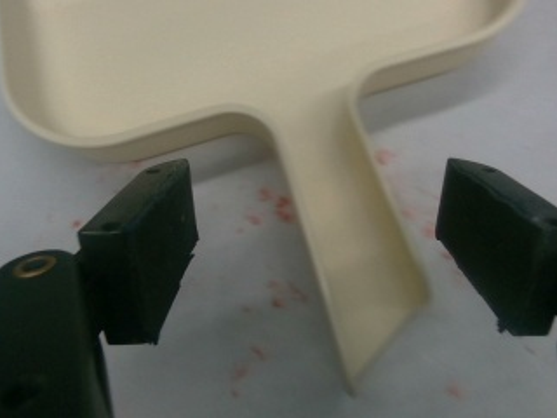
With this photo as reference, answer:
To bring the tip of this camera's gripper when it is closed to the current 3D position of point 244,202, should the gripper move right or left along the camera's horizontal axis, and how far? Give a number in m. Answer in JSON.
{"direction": "left", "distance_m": 0.021}

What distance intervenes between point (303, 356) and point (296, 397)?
0.012 metres

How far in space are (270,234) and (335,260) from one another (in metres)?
0.022

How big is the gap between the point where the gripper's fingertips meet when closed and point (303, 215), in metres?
0.015

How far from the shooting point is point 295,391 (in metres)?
0.109

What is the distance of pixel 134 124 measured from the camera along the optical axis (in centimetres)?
13.6

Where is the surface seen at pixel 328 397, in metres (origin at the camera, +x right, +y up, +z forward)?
(0.014, -0.054, 0.107)

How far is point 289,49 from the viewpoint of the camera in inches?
5.50

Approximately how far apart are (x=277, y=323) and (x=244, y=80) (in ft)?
0.279

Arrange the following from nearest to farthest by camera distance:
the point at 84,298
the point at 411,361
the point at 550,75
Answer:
the point at 84,298, the point at 411,361, the point at 550,75

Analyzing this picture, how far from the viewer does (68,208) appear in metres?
0.129

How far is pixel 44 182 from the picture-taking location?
5.23 inches

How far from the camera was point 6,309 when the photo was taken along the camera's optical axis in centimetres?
6.3

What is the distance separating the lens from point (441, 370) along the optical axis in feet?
0.350

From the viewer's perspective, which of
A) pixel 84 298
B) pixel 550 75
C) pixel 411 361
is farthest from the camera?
pixel 550 75

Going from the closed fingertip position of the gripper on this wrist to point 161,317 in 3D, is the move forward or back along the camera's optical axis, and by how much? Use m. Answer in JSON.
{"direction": "back", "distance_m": 0.023}

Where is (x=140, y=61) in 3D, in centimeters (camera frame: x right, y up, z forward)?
(-5.1, 5.5, 14.3)

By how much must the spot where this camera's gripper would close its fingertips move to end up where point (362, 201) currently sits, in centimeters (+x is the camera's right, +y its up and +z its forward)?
(1.7, -0.2, 1.5)

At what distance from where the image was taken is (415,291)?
11.3 centimetres

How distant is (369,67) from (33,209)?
0.122 metres

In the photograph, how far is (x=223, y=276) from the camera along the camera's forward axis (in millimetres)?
119

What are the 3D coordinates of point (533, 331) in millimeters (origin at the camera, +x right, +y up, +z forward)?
(53, -25, 75)

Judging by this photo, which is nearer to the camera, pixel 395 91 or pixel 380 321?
pixel 380 321

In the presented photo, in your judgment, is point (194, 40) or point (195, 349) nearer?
point (195, 349)

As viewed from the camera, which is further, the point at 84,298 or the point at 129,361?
the point at 129,361

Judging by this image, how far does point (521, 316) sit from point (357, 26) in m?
0.114

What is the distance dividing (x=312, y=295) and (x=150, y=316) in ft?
0.171
